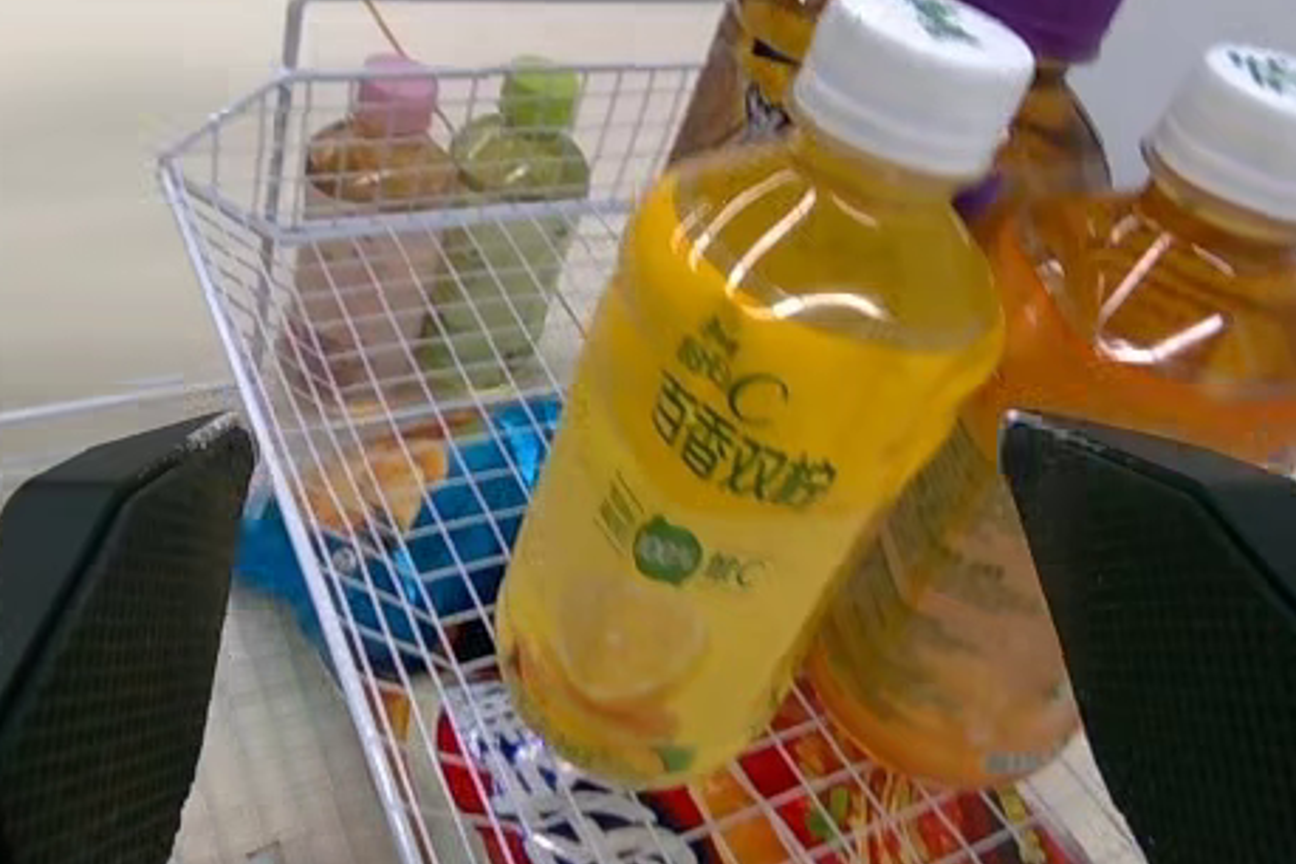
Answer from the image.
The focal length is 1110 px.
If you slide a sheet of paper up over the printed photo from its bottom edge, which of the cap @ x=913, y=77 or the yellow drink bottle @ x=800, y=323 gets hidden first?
the yellow drink bottle
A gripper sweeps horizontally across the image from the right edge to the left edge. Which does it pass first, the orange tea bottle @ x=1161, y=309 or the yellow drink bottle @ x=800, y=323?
the orange tea bottle
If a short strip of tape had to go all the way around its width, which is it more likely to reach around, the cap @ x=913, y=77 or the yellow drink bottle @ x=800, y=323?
the cap
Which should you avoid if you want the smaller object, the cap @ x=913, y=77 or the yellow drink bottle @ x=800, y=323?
the yellow drink bottle
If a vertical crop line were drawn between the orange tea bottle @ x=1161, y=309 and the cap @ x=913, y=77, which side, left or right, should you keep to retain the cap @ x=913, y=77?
left
